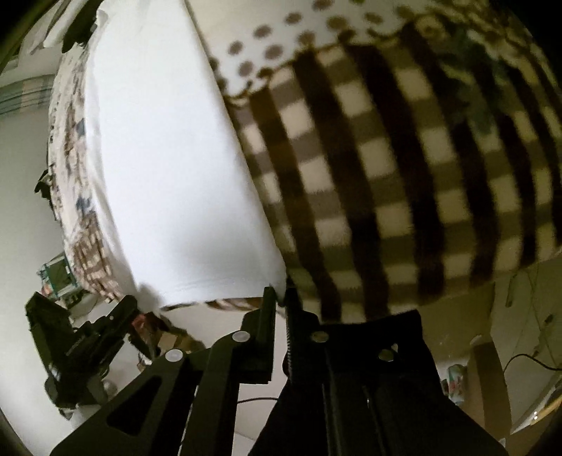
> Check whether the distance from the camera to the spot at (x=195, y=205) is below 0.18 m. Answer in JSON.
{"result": true}
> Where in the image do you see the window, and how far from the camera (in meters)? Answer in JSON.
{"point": null, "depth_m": null}
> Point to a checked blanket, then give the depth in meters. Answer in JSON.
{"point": [386, 176], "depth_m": 0.093}
